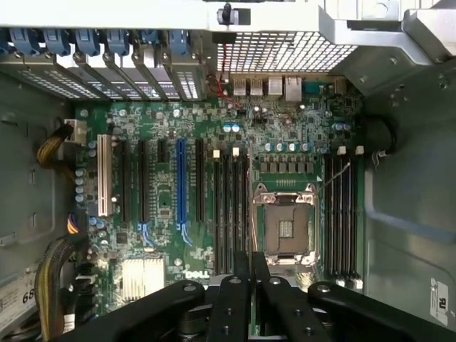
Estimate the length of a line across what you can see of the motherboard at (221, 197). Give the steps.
Real size ~ 31.6 cm
Opposite edges: (79, 210), (362, 186)
Size in pixels = sqrt((362 - 79)**2 + (210 - 186)**2) = 284 px
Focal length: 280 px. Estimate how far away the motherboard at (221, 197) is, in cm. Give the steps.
Depth = focal length * real size / size in pixels = 280 * 31.6 / 284 = 31.2 cm
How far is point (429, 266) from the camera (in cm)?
22.2
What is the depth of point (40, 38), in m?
0.188
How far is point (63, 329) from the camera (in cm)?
24.9
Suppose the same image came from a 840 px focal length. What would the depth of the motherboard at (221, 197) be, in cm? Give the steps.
Depth = focal length * real size / size in pixels = 840 * 31.6 / 284 = 93.5 cm
